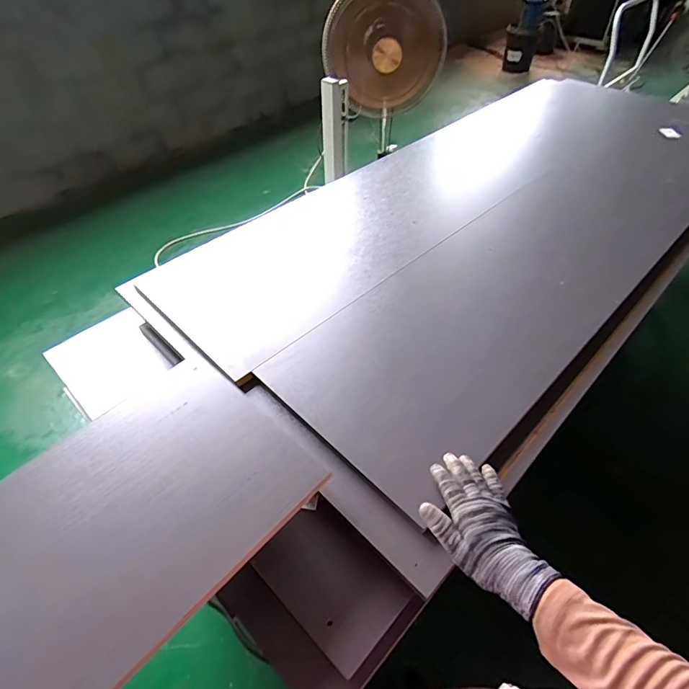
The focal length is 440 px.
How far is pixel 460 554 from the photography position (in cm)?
49.4

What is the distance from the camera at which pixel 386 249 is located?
94.4 cm

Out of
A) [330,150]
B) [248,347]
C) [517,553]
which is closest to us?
[517,553]

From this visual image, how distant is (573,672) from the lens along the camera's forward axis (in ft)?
1.38

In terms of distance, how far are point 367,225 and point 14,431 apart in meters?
1.58

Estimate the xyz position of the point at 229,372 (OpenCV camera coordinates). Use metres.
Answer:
(-0.190, 0.046, 0.723)

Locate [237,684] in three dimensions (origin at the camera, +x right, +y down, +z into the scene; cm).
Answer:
(-28.4, 90.1, 115.9)

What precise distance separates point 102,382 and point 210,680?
34.57 inches

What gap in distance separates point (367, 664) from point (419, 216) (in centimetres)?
86.2

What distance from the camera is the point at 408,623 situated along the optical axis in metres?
0.53

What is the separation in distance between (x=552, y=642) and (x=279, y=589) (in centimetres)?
32.0

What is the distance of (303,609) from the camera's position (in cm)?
55.3

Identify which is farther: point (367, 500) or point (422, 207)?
point (422, 207)

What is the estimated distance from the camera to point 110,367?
861mm

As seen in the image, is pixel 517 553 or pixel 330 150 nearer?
pixel 517 553

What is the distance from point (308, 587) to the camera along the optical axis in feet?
1.85

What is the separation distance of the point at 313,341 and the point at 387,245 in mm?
318

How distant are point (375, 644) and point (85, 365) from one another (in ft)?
2.32

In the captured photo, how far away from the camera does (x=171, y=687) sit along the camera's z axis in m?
1.13

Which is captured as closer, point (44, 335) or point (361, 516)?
point (361, 516)

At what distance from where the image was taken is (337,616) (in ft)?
1.79

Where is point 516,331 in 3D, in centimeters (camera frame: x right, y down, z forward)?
(34.9, -2.6, 88.9)

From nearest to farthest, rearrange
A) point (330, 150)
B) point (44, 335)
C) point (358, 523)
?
point (358, 523) → point (330, 150) → point (44, 335)
